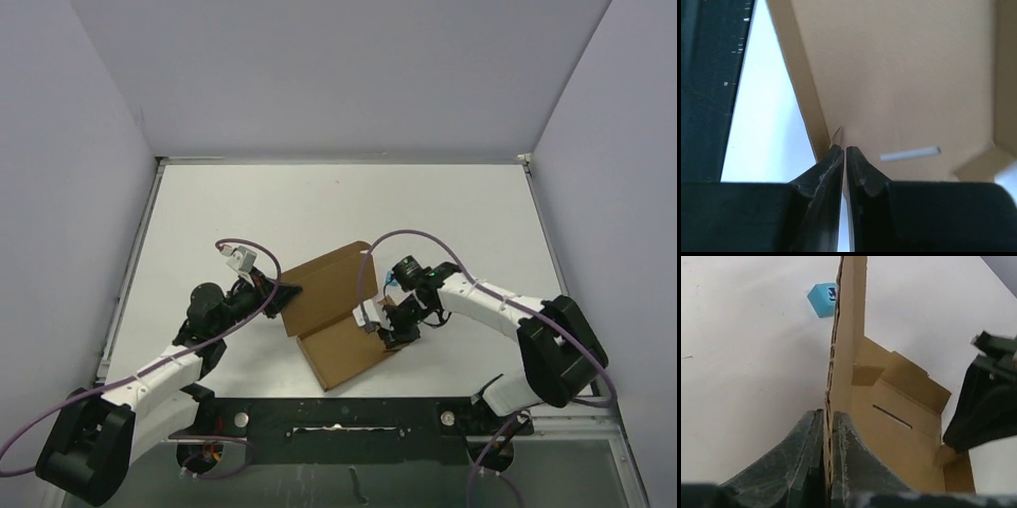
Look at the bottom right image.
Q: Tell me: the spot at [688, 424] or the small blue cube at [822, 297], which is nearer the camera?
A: The spot at [688, 424] is nearer the lens.
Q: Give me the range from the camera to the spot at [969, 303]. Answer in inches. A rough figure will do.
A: Roughly 24 in from the viewpoint.
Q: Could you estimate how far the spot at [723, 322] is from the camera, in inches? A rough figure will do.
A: Somewhere near 13 in.
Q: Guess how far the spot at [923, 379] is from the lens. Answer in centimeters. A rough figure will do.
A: Roughly 41 cm from the viewpoint.
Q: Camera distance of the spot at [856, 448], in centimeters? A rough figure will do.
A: About 10 cm.
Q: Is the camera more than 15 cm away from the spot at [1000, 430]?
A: Yes
